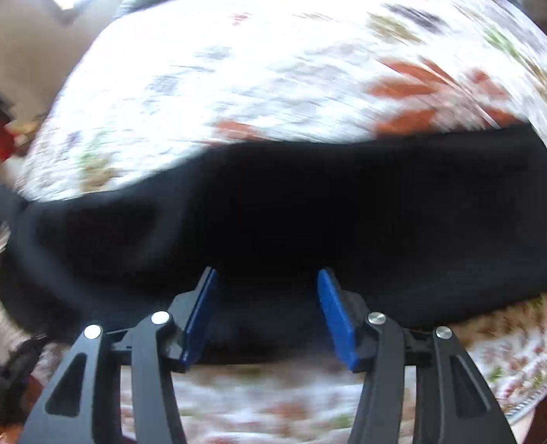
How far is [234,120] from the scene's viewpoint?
0.20m

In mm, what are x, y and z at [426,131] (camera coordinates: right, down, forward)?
(113, -65, 139)

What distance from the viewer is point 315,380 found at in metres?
0.12

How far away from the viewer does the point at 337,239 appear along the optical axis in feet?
0.45

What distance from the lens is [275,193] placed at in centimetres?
14.3

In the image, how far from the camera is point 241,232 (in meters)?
0.15

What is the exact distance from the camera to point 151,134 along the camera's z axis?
0.759 ft

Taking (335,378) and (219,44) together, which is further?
(219,44)

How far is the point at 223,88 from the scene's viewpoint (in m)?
0.22

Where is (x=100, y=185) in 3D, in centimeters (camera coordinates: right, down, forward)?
(-21.2, -4.3, 23.4)

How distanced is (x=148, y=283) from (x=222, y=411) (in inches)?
4.20

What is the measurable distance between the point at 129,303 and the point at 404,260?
196 millimetres

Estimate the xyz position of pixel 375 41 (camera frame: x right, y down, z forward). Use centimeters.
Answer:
(11.1, -19.2, 18.4)

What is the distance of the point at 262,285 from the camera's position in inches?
5.57

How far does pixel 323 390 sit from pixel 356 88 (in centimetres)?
21.9

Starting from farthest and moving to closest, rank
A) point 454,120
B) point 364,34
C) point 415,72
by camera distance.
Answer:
point 364,34, point 415,72, point 454,120

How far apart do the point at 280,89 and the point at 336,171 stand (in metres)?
0.11

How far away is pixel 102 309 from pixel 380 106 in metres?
0.29

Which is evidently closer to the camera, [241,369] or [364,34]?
[241,369]

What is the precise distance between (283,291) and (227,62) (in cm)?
26.1

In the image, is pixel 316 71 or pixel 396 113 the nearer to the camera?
pixel 396 113

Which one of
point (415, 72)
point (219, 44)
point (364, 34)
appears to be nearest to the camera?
point (415, 72)

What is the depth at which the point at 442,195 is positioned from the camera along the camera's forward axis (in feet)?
0.41
